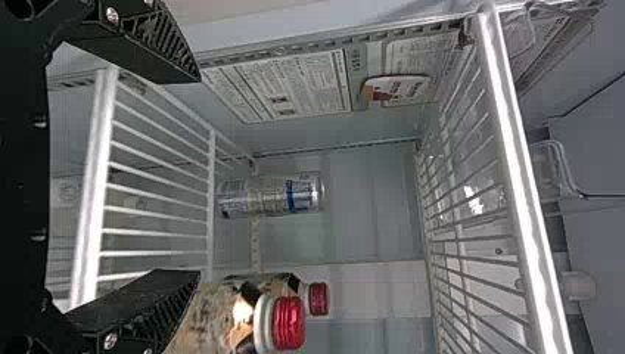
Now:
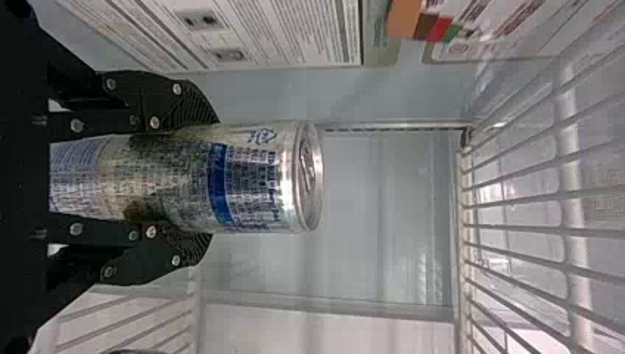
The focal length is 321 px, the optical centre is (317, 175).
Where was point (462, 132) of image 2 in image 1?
[415, 142]
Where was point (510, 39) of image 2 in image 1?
[415, 96]
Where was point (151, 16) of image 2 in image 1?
[258, 100]
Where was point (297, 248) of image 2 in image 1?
[320, 226]
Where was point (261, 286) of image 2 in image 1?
[299, 254]
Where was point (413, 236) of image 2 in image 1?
[394, 210]
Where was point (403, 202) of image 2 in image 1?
[386, 190]
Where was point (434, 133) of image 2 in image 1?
[400, 144]
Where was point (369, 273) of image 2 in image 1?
[369, 237]
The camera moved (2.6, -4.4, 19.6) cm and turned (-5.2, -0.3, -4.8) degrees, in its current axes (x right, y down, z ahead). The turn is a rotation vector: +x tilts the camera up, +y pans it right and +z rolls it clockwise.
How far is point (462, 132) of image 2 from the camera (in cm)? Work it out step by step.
Same point in image 1: (415, 142)
Lens distortion: small
With the camera's turn undone = (415, 142) rotated by (5.2, 0.3, 4.8) degrees = (422, 121)
Disparity in x = 422 - 462 = -40 px
Pixels from centre = 422 - 317 = 105 px
Depth = (focal length * move right - pixels from centre * move ahead) / disparity = (321 * 2.6 - 105 * 19.6) / (-40) = (834.6 - 2058) / (-40) = -1223.4 / (-40) = 30.6 cm
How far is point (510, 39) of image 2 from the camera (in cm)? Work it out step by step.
Same point in image 1: (415, 96)
Lens distortion: small
With the camera's turn undone = (415, 96) rotated by (5.2, 0.3, 4.8) degrees = (427, 73)
Disparity in x = 427 - 510 = -83 px
Pixels from centre = 427 - 317 = 110 px
Depth = (focal length * move right - pixels from centre * move ahead) / disparity = (321 * 2.6 - 110 * 19.6) / (-83) = (834.6 - 2156) / (-83) = -1321.4 / (-83) = 15.9 cm
